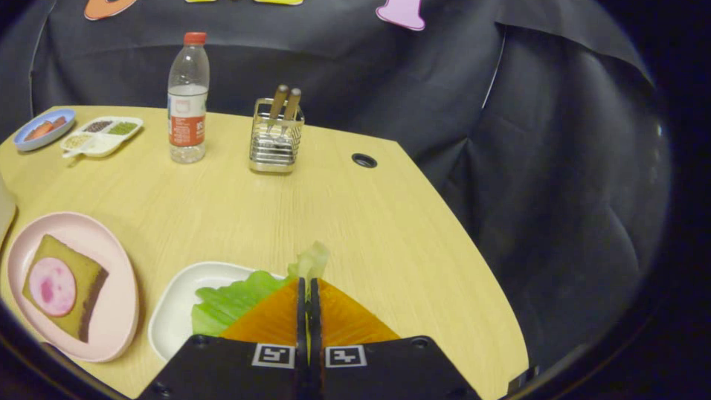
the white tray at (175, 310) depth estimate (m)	0.14
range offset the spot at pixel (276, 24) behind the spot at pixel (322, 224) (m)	0.13
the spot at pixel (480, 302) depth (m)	0.27
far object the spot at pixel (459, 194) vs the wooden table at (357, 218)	spot at pixel (459, 194)
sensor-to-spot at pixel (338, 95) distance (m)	0.65
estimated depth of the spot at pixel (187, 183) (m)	0.28
